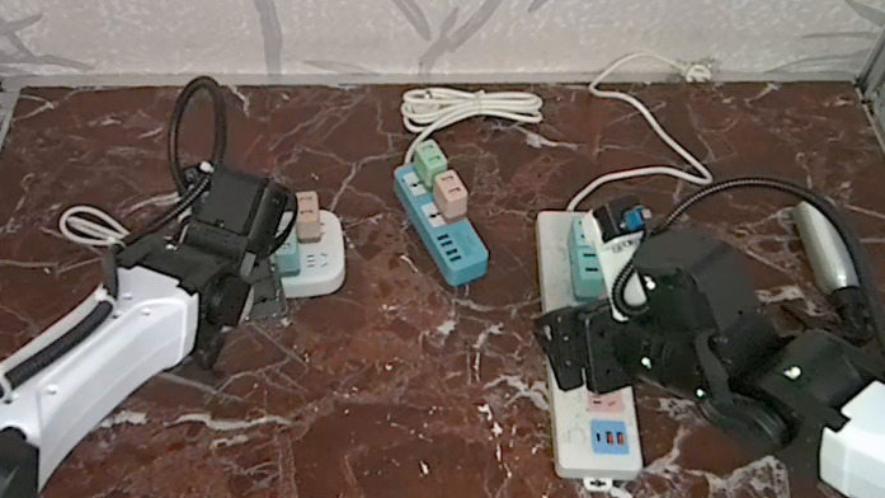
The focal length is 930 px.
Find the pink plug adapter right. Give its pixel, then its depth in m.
(451, 193), 1.038 m
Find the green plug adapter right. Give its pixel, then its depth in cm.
(431, 161), 107.0 cm
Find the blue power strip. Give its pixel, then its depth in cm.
(452, 248), 104.8 cm
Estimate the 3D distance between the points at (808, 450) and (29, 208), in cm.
89.1
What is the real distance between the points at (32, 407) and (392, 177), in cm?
66.2
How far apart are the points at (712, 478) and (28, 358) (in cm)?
66.9
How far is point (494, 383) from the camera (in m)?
0.974
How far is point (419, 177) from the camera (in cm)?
109.6
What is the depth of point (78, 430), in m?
0.535
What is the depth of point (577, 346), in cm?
74.4
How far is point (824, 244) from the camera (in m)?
1.053
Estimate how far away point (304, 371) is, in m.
0.982
